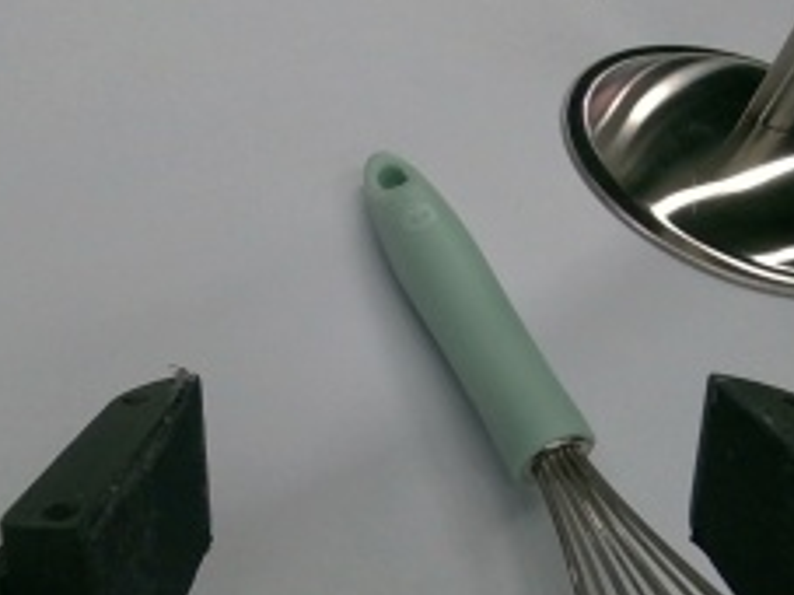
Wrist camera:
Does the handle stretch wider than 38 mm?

nope

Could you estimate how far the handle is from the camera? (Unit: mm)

roughly 202 mm

